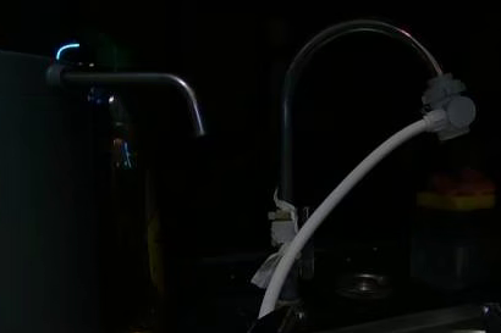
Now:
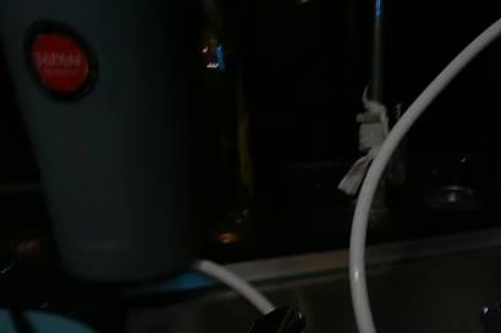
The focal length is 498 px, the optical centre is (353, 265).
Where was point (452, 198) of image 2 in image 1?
[363, 287]
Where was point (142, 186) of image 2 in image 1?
[40, 296]
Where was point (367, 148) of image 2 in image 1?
[279, 243]
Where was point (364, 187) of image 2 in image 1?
[269, 292]
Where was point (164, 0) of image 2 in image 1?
[70, 121]
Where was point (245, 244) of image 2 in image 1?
out of view
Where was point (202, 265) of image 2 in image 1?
out of view
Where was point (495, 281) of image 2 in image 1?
out of view
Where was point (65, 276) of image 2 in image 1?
out of view
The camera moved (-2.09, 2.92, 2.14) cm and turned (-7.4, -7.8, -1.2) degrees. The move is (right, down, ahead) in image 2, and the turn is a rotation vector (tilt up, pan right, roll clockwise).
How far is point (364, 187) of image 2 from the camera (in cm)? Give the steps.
Match in image 1: (269, 292)
Lens distortion: small
With the camera's turn undone = (269, 292) rotated by (7.4, 7.8, 1.2) degrees = (338, 227)
Parallax in y = 227 − 187 = 40 px
Pixels from centre = 227 − 265 = -38 px
Depth = (focal length × move down − pixels from centre × move ahead) ÷ parallax = (498 × 2.92 − (-38) × 2.14) ÷ 40 = (1454.16 − (-81.32)) ÷ 40 = 1535.48 ÷ 40 = 38.4 cm
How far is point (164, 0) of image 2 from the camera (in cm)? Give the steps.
Match in image 1: (70, 121)
Lens distortion: small
With the camera's turn undone = (70, 121) rotated by (7.4, 7.8, 1.2) degrees = (147, 55)
Parallax in y = 55 − 0 = 55 px
Pixels from centre = 55 − 265 = -210 px
Depth = (focal length × move down − pixels from centre × move ahead) ÷ parallax = (498 × 2.92 − (-210) × 2.14) ÷ 55 = (1454.16 − (-449.4)) ÷ 55 = 1903.56 ÷ 55 = 34.6 cm
